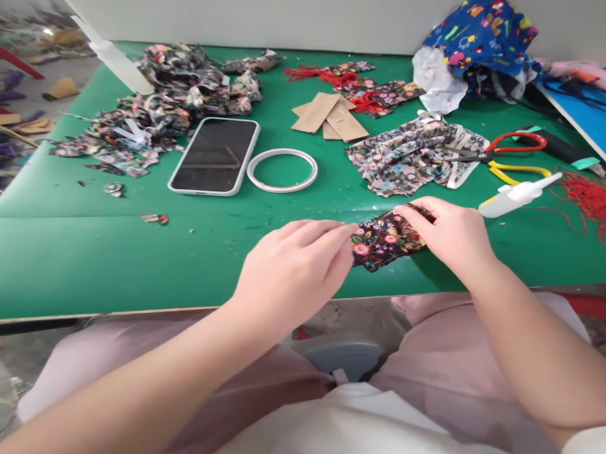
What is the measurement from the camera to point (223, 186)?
0.295 metres

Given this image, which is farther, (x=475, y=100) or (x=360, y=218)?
(x=475, y=100)

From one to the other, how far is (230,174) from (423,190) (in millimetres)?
243

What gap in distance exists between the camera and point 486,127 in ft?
1.012

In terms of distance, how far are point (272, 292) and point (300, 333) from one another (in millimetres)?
853

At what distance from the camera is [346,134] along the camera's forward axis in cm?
31.9

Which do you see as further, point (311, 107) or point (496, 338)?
point (311, 107)

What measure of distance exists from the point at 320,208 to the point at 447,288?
0.608 feet

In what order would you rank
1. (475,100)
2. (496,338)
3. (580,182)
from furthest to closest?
(475,100) > (580,182) > (496,338)

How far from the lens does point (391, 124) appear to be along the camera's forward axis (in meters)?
0.330

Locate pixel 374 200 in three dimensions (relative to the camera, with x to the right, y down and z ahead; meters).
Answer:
(0.090, -0.043, 0.275)

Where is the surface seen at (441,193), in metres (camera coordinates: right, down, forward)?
(0.182, -0.059, 0.269)

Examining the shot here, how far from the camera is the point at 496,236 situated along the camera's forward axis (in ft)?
0.789

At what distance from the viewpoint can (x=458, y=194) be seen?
10.56 inches

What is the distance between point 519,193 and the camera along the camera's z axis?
19.2 centimetres

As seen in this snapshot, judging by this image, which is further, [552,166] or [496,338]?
[552,166]

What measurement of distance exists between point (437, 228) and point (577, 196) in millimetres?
261

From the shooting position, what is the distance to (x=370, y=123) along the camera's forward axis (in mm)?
330

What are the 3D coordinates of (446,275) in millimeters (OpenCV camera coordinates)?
(152, 69, 222)

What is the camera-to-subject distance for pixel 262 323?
0.538 feet

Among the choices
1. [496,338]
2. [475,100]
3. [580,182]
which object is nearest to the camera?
[496,338]

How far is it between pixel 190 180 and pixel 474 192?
35.9 centimetres

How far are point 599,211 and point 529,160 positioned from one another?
5.13 inches
